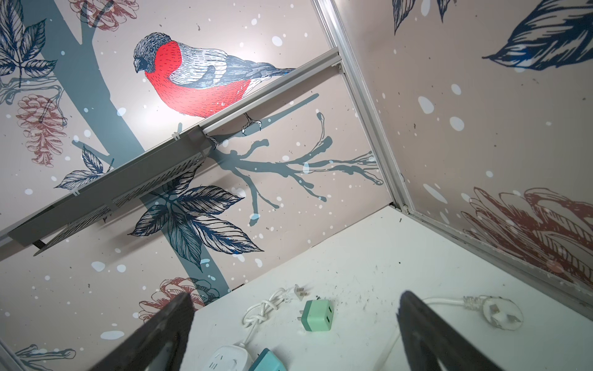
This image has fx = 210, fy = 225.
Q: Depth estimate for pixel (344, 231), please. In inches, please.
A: 23.2
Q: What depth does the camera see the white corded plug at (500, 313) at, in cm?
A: 23.7
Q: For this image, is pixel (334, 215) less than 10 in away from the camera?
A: no
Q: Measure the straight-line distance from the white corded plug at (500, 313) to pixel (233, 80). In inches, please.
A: 25.4
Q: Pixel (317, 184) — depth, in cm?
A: 61.7
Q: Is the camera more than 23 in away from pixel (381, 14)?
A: no
